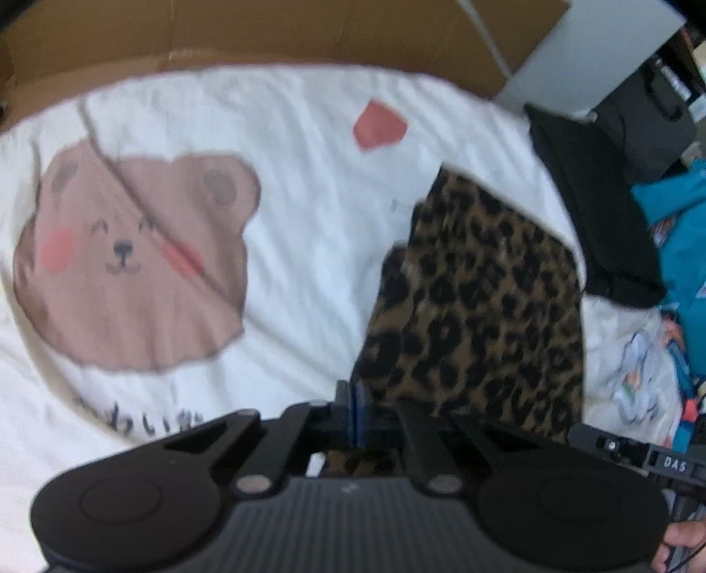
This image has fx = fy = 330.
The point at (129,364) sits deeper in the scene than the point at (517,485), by 11.2 cm.
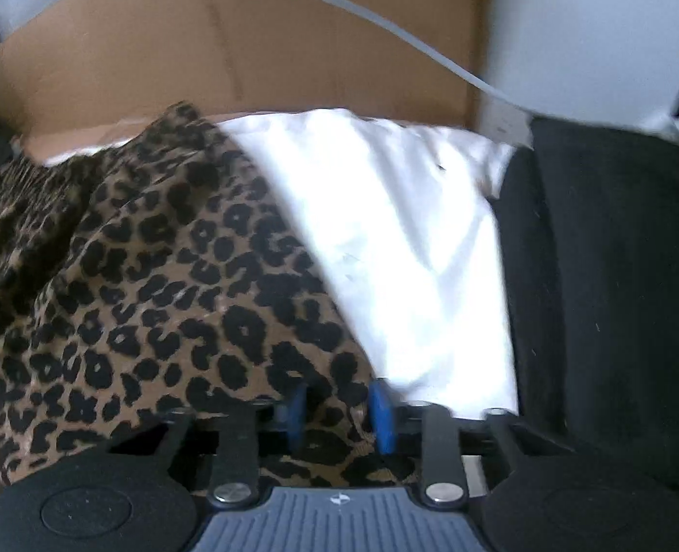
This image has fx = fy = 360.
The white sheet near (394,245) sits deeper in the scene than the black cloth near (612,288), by 6.2 cm.
